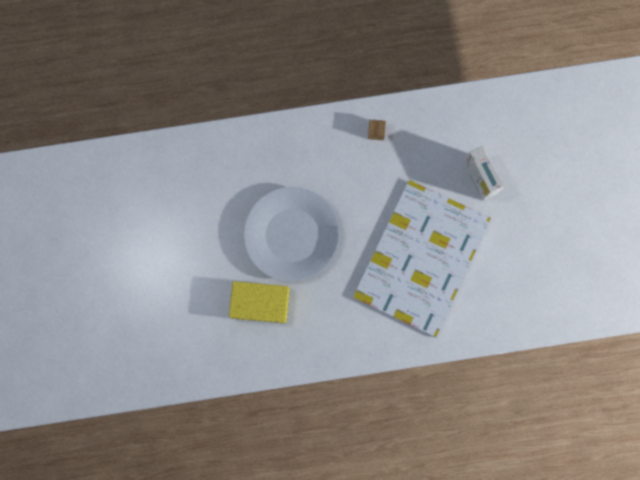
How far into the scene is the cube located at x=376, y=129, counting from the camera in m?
The cube located at x=376, y=129 sits about 1.40 m away.
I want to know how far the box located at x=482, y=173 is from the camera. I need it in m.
About 1.35 m from the camera.
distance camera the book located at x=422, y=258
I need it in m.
1.39 m from the camera.
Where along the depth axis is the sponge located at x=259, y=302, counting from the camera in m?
Depth: 1.36 m.
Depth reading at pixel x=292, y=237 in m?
Close to 1.40 m.
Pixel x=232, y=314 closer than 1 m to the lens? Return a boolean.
false
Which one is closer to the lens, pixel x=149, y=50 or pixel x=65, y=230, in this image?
Pixel x=65, y=230.
